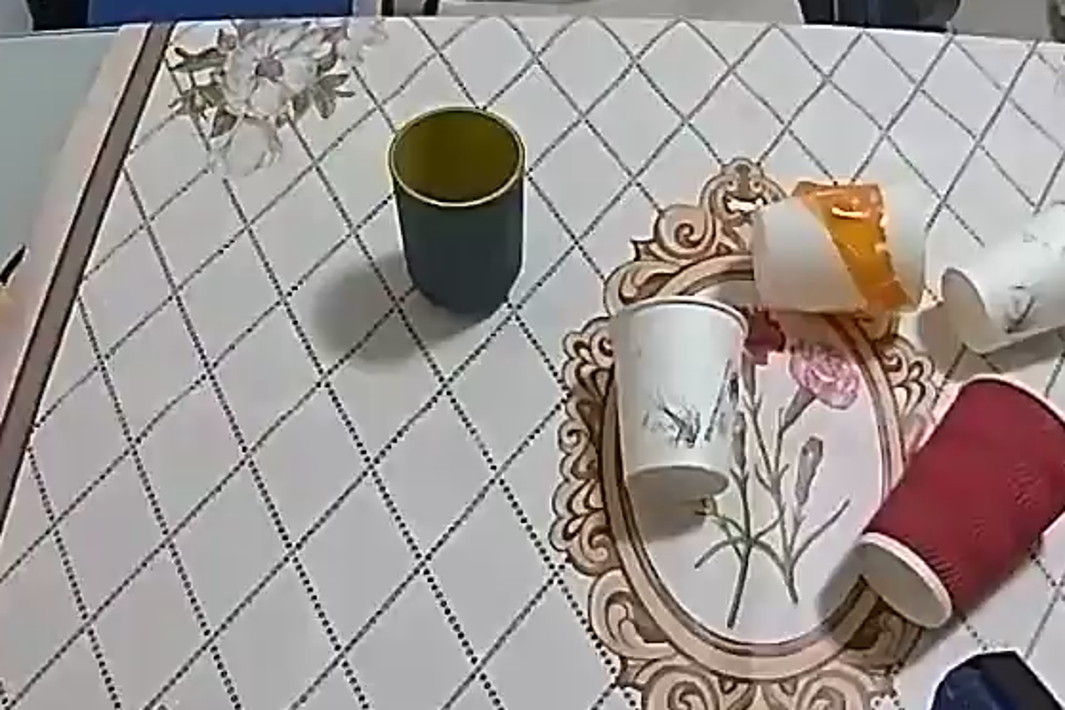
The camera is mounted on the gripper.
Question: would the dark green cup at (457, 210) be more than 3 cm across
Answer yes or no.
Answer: Yes.

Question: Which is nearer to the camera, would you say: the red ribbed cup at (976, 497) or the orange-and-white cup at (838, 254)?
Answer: The red ribbed cup.

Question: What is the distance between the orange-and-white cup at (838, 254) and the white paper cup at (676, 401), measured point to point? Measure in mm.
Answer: About 129 mm.

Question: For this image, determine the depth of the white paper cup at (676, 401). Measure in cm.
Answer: About 55.7 cm.

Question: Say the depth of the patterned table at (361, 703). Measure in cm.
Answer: About 53.7 cm.

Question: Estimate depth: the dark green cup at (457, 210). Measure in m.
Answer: About 0.580 m.

